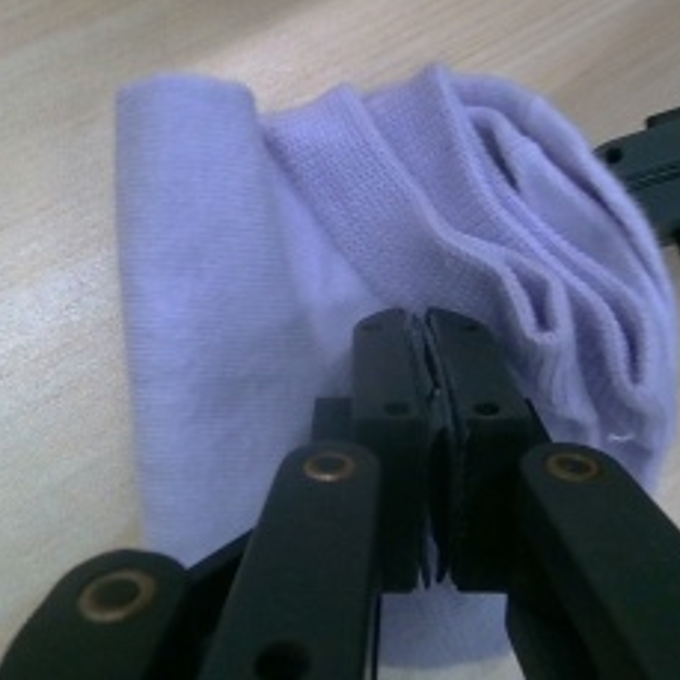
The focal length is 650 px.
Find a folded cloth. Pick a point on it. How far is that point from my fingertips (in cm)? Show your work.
Where the fingertips would meet: at (408, 366), depth ~ 11.4 cm
Folded cloth: at (319, 265), depth ~ 9.8 cm
Ahead = object depth - fingertip depth = 9.8 - 11.4 = -1.6 cm
Right of the fingertips ~ -1.5 cm
Down from the fingertips ~ -1.6 cm
Total distance = sqrt(ahead**2 + right**2 + down**2) = sqrt((-1.6)**2 + (-1.5)**2 + (-1.6)**2) = 2.7 cm
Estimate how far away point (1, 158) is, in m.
0.113
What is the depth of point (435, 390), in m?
0.085
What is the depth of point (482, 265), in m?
0.087
